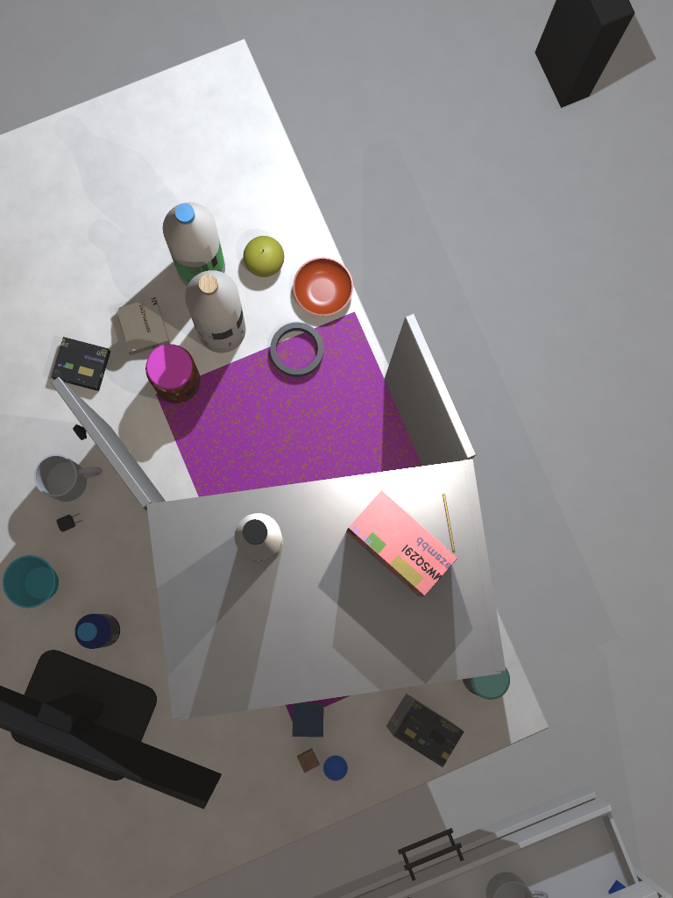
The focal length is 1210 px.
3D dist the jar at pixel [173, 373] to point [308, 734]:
0.7 m
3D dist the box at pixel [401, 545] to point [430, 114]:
1.9 m
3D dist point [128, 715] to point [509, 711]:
0.7 m
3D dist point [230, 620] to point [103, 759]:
0.3 m
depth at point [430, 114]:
3.2 m
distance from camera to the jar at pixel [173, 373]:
2.1 m
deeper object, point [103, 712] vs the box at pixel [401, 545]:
point [103, 712]
